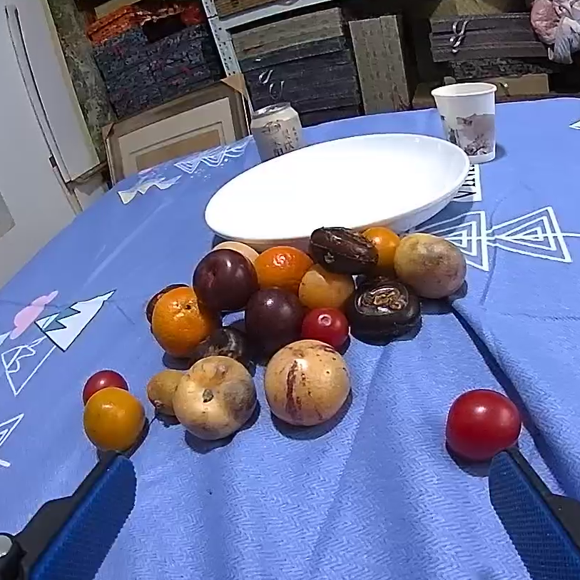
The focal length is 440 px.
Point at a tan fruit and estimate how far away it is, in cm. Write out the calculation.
Pixel: (305, 378)
Edges: (307, 339), (307, 425)
Size in pixels = 425 - 339 = 86 px
Real size ~ 4.2 cm
Depth = focal length * real size / size in pixels = 440 * 4.2 / 86 = 21.5 cm
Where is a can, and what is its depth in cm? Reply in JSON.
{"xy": [277, 133], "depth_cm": 51.6}
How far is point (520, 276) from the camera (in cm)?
26.7
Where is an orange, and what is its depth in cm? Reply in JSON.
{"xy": [182, 323], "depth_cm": 27.0}
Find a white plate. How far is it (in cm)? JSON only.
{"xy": [357, 182], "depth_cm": 44.7}
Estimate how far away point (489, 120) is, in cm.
40.9
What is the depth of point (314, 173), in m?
0.488
